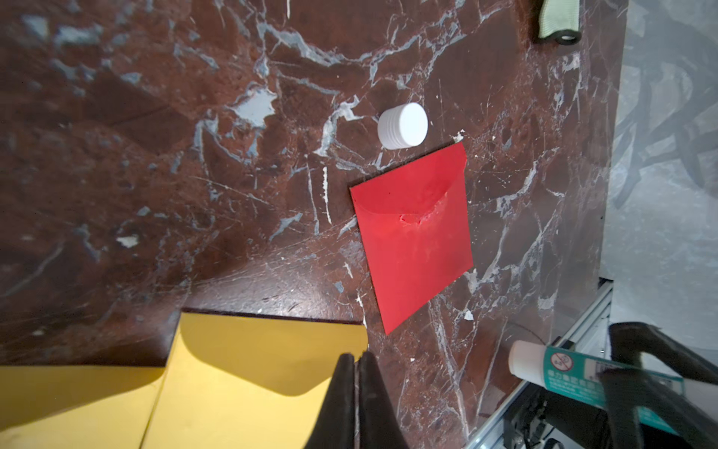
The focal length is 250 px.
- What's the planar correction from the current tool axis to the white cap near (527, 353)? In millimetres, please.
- right 104 millimetres / down 47 millimetres
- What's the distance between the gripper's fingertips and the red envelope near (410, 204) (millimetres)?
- 110 millimetres
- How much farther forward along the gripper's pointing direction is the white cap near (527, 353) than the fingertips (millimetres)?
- 41 millimetres
